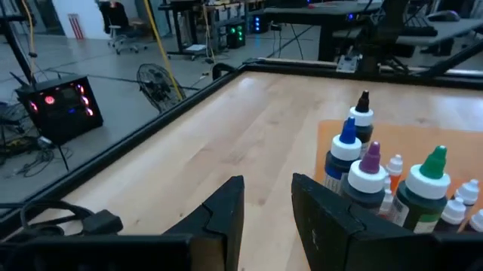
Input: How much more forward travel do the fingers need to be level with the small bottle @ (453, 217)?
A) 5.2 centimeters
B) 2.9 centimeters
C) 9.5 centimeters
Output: C
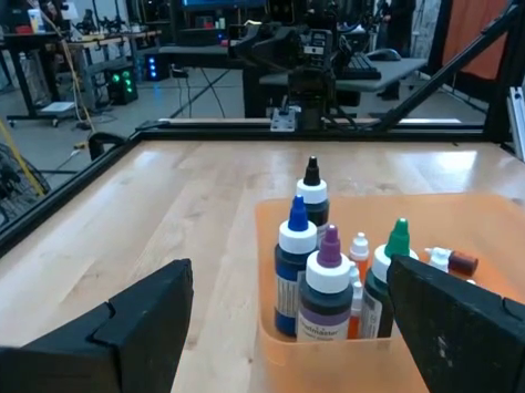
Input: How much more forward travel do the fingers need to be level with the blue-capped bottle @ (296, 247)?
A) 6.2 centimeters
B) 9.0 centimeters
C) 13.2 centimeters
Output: C
